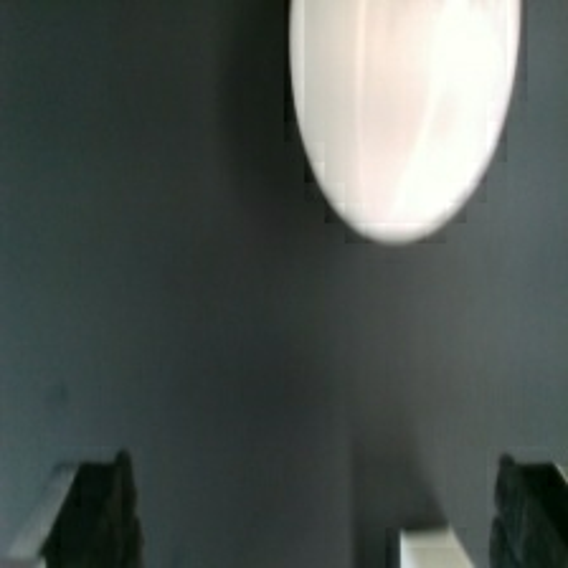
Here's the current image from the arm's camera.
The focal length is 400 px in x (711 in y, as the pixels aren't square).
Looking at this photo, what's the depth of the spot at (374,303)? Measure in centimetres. 15.0 cm
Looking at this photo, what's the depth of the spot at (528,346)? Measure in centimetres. 15.5 cm
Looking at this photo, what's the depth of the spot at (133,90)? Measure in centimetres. 14.1 cm
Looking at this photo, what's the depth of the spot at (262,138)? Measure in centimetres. 14.5 cm
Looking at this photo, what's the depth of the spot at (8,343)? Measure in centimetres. 14.2 cm
